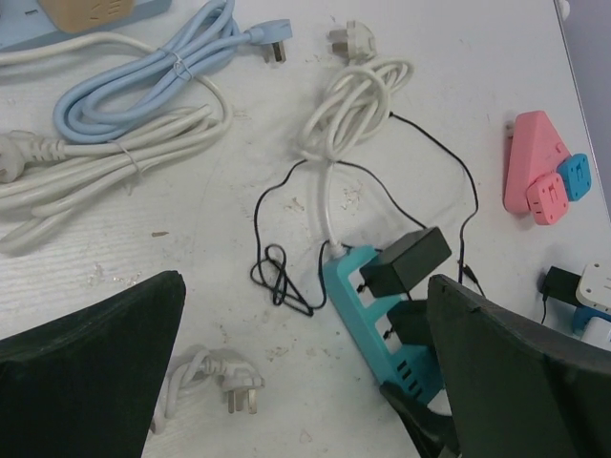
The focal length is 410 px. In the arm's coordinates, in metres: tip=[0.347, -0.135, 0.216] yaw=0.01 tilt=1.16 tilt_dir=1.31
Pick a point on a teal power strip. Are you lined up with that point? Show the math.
Teal power strip: at (403, 364)
Where the gripper would land if lowered vertically: (176, 298)
Gap right in the image ≈ 0.196 m
Gap up in the image ≈ -0.056 m
Image right, in the arm's axes = (cos(yaw), sin(yaw)) = (cos(0.01), sin(0.01)) = (1.000, 0.010)
Image up, in the arm's axes = (-sin(yaw), cos(yaw)) = (-0.010, 1.000)
Move = gap right × image right + gap up × image up = 0.196 × (1.000, 0.010) + (-0.056) × (-0.010, 1.000) = (0.197, -0.054) m
Goal = tip + move = (0.347, -0.135) + (0.197, -0.054) = (0.544, -0.189) m
Distance to move = √(0.197² + (-0.054)²) = 0.204 m
Lined up (within 0.02 m)? 0.204 ≥ 0.02, so no
